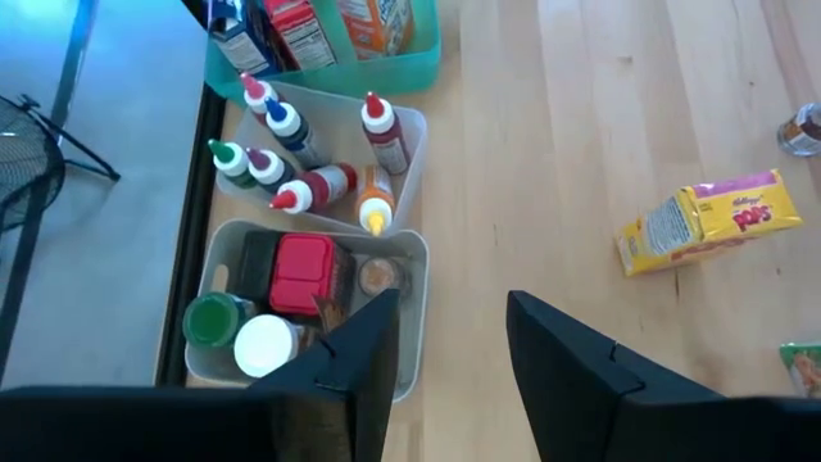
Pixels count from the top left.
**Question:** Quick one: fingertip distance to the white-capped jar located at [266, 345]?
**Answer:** The white-capped jar located at [266, 345] is 23.3 centimetres away.

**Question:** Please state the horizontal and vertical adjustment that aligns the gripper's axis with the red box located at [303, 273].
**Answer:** To center the red box located at [303, 273] on the tool axis, the gripper moves 10.2 centimetres left and 9.2 centimetres down.

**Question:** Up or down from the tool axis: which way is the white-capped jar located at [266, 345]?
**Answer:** For pointing at the white-capped jar located at [266, 345], the required vertical shift in the gripper frame is down.

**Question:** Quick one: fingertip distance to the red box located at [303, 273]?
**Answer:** The red box located at [303, 273] is 25.5 centimetres away.

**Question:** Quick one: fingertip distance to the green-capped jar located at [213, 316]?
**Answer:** The green-capped jar located at [213, 316] is 26.4 centimetres away.

